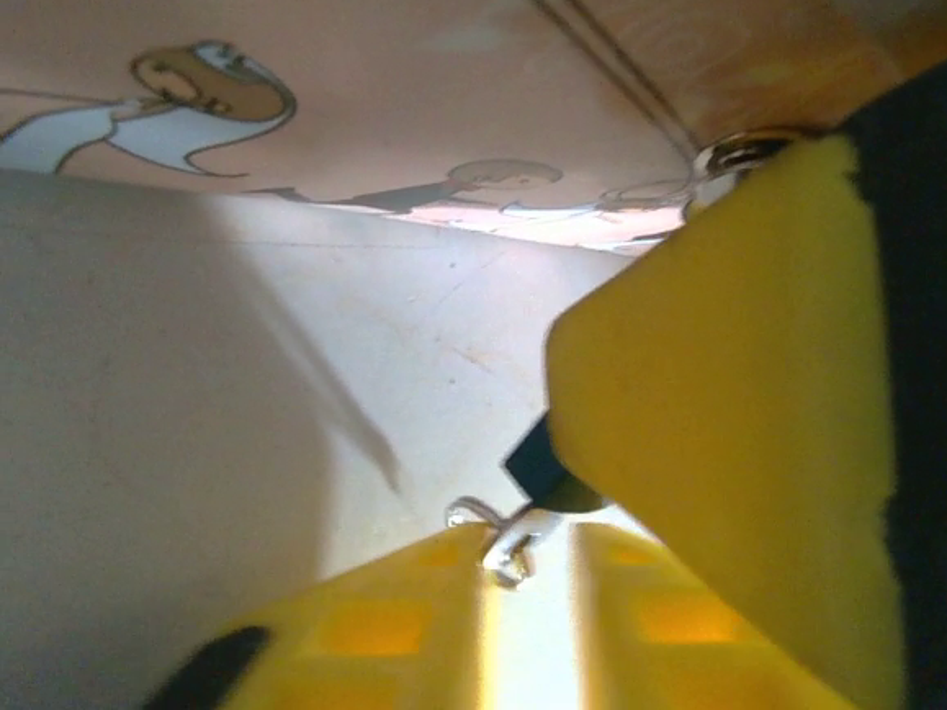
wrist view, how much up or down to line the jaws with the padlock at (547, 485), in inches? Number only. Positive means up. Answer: 0.8
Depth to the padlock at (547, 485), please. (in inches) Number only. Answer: 3.1
